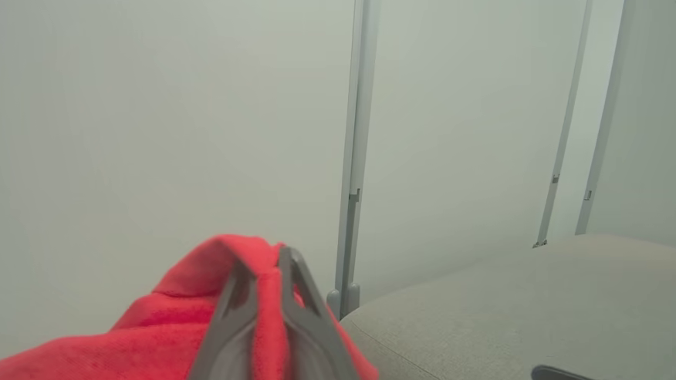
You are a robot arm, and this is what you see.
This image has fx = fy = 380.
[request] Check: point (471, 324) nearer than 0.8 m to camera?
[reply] yes
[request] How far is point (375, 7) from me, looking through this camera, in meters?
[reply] 0.90 m
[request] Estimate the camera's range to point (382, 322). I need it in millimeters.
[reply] 619 mm
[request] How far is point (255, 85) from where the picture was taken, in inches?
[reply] 29 in
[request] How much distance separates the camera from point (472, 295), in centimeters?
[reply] 69 cm
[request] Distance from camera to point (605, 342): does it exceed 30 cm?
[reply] yes
